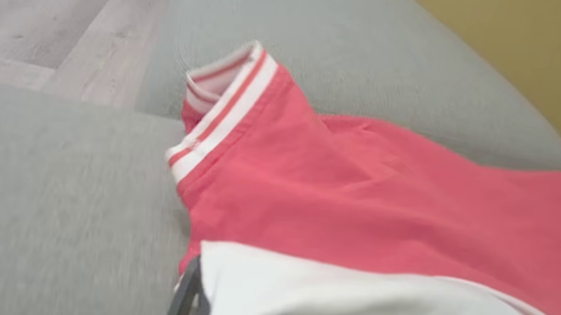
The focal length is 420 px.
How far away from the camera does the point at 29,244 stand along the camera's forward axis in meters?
0.154

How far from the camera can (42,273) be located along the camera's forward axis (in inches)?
5.65

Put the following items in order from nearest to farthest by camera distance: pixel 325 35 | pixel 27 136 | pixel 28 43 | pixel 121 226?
pixel 121 226 → pixel 27 136 → pixel 325 35 → pixel 28 43

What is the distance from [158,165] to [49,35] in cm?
119.1

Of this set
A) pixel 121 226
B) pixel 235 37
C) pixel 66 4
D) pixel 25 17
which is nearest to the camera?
pixel 121 226

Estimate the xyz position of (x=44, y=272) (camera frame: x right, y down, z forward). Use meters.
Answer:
(-0.091, 0.044, 0.144)

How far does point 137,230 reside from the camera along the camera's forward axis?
179mm

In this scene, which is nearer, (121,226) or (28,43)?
(121,226)

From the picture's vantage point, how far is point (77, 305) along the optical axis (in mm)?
137

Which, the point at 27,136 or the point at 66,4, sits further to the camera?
the point at 66,4

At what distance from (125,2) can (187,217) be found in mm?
1616

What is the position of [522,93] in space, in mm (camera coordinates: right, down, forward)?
(399, -101, 780)

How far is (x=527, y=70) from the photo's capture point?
78.4cm

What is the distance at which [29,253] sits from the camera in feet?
0.492

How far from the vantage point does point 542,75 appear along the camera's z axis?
0.752 m

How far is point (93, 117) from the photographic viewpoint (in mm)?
254

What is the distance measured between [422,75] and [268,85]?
407 mm

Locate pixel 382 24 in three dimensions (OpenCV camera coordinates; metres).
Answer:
(0.151, -0.200, 0.708)

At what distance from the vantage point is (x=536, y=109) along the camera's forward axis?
74.0cm

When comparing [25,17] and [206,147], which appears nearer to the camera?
[206,147]

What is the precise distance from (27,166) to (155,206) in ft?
0.225

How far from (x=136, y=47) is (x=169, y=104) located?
0.958 meters

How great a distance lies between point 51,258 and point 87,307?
2.9cm
